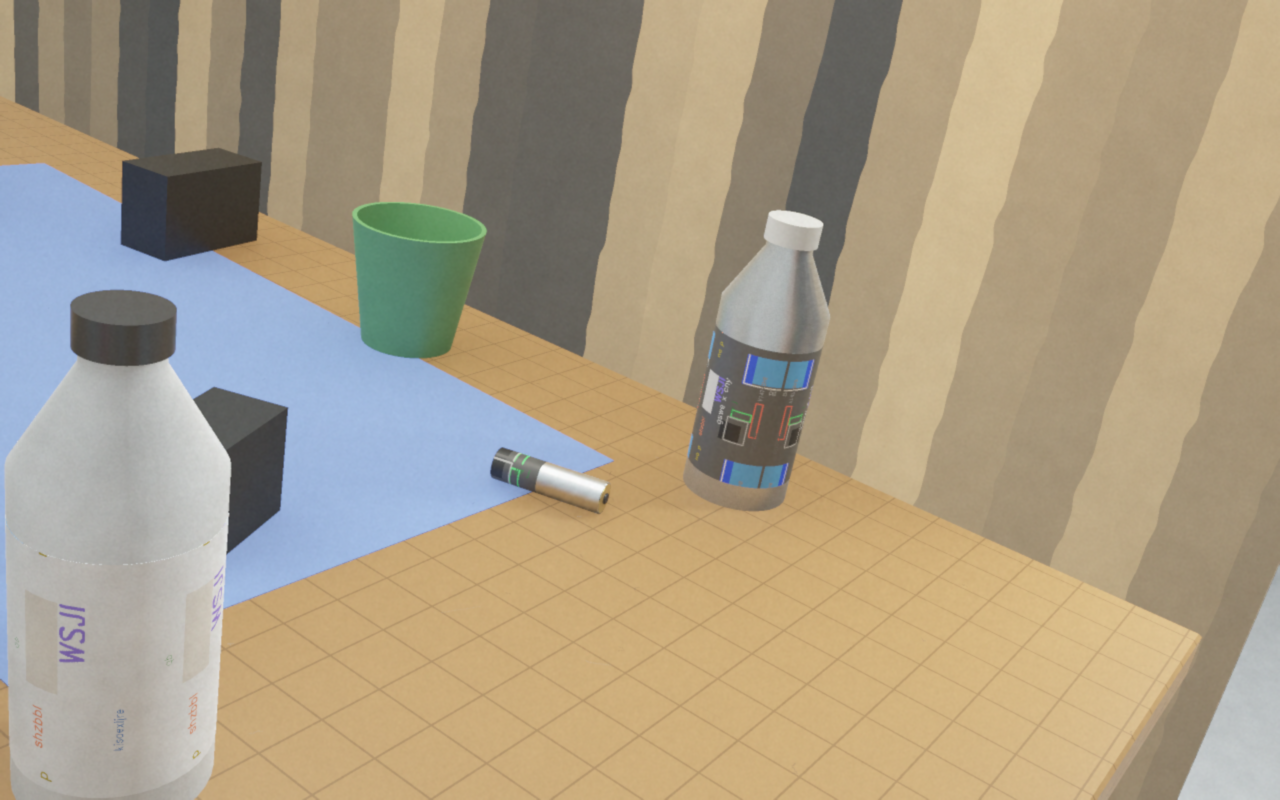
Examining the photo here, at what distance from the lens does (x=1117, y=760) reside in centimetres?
55.9

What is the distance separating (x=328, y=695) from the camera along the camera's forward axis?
50.2 centimetres

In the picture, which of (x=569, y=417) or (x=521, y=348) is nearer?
(x=569, y=417)

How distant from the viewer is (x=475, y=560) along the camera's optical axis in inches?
24.25

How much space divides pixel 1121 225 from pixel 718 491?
1.283 feet

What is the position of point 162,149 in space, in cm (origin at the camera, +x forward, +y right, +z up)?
(154.1, -58.7, 30.8)

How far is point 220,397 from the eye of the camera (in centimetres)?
60.0

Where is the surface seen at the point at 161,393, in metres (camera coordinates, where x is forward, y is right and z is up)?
(0.382, -0.146, 0.002)

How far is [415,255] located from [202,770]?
0.418 meters

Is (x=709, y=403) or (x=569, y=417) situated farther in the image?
(x=569, y=417)

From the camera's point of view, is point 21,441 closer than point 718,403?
Yes

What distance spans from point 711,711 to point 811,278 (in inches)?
10.00

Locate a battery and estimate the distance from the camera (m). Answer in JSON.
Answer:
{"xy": [550, 480], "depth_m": 0.678}

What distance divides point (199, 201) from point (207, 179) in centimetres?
1.7

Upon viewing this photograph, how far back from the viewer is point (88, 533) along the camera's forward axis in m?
0.371

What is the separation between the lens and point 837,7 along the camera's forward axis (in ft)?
3.232

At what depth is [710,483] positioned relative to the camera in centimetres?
71.6

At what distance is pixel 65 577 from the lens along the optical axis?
1.238 feet
